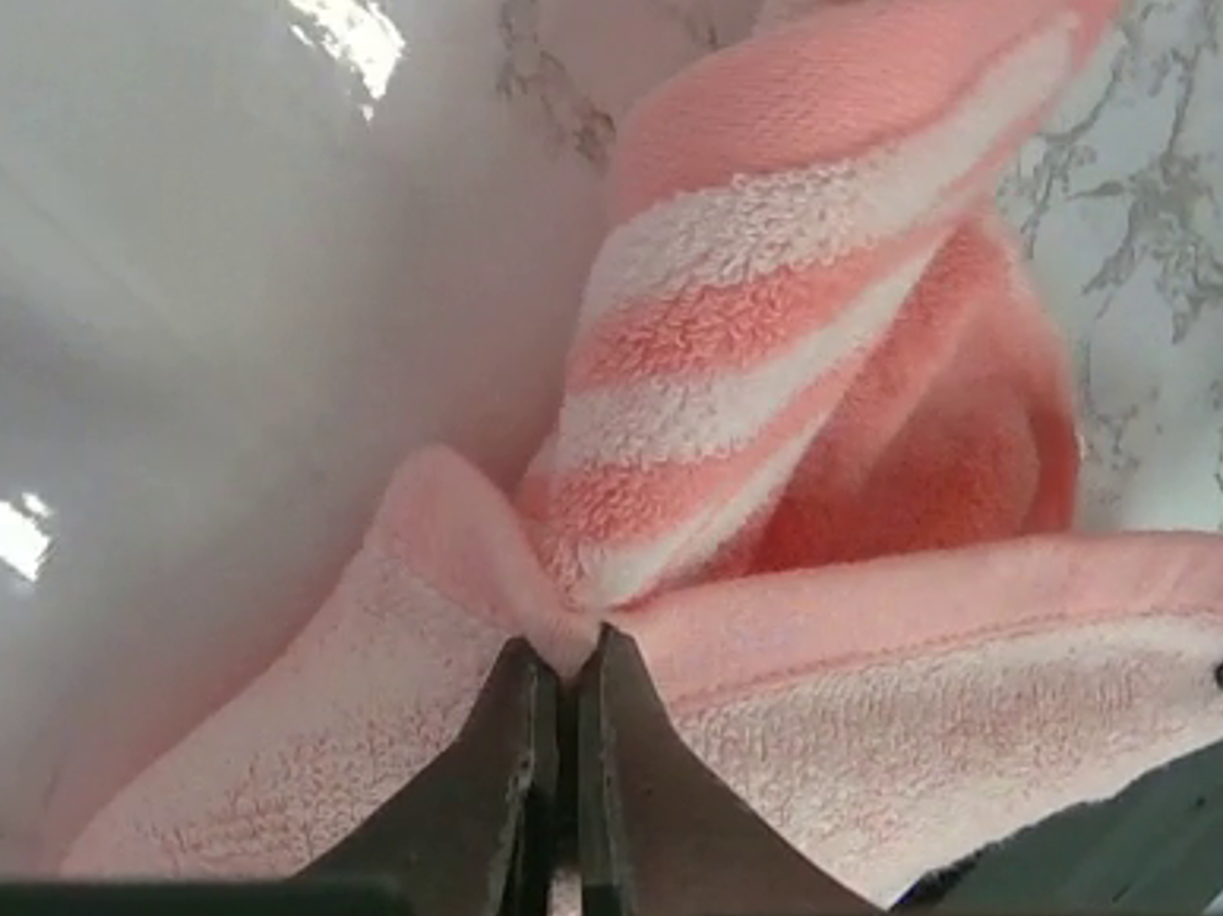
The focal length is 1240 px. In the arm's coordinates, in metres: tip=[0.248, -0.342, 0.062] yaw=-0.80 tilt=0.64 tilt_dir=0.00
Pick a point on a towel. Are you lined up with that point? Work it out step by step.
Towel: pixel (921, 601)
Spot straight below the gripper: (426, 506)
Gap right in the picture ~ 0.065 m
Gap up in the picture ~ -0.014 m
Picture right, in the arm's axes = (cos(yaw), sin(yaw)) = (cos(-0.80), sin(-0.80)) = (0.697, -0.717)
Picture up, in the arm's axes = (-sin(yaw), cos(yaw)) = (0.717, 0.697)
Move = gap right * picture right + gap up * picture up = 0.065 * (0.697, -0.717) + (-0.014) * (0.717, 0.697) = (0.035, -0.056) m
New position = tip + move = (0.248, -0.342) + (0.035, -0.056) = (0.283, -0.398) m
Distance to move = sqrt(0.035**2 + (-0.056)**2) = 0.066 m
Lined up (within 0.02 m)? 0.066 >= 0.02, so no
